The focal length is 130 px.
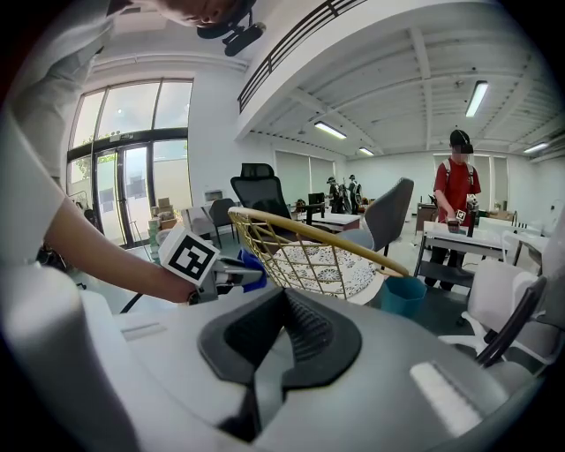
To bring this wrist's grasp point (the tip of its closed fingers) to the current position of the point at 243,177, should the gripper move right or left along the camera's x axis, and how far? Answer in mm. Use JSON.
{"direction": "left", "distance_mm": 367}

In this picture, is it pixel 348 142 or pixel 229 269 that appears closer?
pixel 229 269

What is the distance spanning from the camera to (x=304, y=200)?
4.801m

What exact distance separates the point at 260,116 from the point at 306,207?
85.72 inches

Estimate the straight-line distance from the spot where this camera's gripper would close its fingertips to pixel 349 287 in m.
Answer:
0.343

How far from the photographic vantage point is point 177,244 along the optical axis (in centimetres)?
15.6

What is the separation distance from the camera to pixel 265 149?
3.487 meters

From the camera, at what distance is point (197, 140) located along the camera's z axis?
2.492 meters

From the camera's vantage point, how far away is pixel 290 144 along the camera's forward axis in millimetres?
3904

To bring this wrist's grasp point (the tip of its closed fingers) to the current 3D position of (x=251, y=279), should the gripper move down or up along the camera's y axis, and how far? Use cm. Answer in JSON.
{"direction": "down", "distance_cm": 5.8}

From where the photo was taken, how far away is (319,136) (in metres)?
3.616

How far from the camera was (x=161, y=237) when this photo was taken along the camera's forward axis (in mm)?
1649

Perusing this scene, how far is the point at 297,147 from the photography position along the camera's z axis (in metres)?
4.069

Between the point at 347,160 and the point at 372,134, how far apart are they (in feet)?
6.913

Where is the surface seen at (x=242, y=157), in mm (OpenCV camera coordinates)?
(-1077, -1760, 3180)

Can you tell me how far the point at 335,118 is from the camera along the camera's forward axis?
2.537m

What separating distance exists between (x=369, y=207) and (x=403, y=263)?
162.9 centimetres

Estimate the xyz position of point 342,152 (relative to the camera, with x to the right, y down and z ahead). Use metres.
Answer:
(2.569, -3.155, 5.087)

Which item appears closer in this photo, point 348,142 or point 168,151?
point 168,151

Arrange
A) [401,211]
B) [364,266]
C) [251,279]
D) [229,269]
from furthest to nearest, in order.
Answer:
[401,211], [364,266], [251,279], [229,269]

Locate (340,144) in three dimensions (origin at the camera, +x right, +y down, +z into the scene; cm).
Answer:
(206.2, -294.0, 421.2)

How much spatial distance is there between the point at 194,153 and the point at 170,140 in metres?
0.841

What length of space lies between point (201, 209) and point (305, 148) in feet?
12.725

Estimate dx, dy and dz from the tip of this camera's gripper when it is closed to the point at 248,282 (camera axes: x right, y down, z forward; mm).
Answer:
(-64, 62, 146)

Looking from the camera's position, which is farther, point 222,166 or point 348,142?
point 348,142

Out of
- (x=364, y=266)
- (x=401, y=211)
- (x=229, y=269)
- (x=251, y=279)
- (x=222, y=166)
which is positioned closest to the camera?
(x=229, y=269)

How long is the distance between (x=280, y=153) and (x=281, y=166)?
1.381 ft
